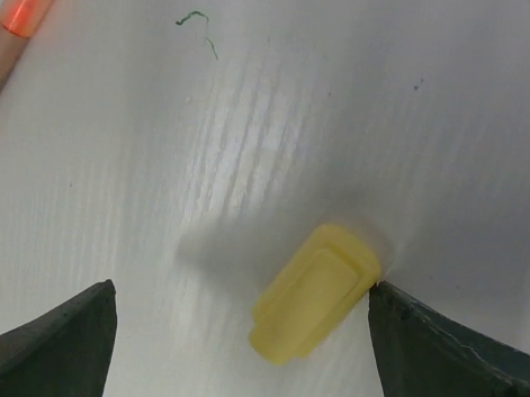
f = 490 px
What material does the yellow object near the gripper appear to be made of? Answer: Apparently plastic
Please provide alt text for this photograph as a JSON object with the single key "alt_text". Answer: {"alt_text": "A small yellow object on a pale surface between two dark gripper fingers, with part of an orange object in the upper left corner."}
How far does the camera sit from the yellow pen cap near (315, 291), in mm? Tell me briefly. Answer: Its depth is about 148 millimetres.
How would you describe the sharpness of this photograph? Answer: The image is somewhat soft and slightly blurred.
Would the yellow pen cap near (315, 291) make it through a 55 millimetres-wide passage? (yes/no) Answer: yes
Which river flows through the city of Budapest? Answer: The Danube flows through Budapest.
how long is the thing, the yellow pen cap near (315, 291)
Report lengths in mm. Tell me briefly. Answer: That's around 49 millimetres.
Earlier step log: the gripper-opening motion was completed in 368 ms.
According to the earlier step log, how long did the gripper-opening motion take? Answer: The gripper-opening motion took 368 ms.
